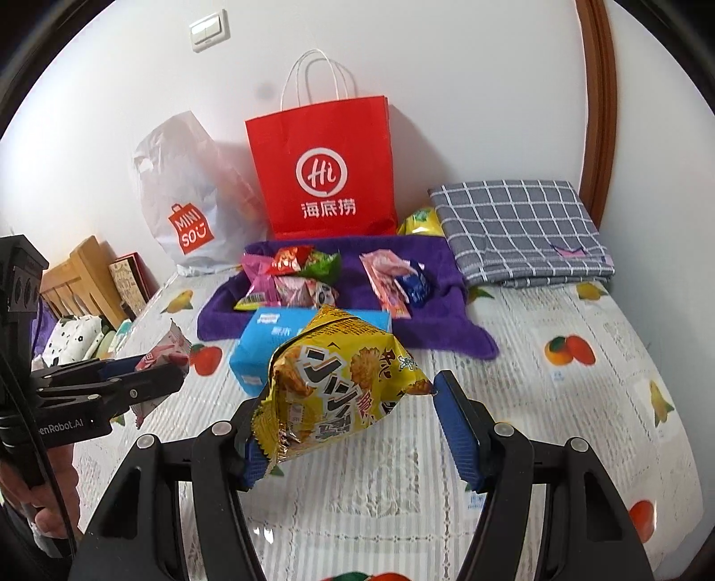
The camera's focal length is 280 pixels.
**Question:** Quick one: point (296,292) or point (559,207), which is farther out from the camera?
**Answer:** Point (559,207).

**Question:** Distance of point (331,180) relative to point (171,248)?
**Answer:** 14.2 inches.

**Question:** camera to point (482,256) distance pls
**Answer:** 15.2 inches.

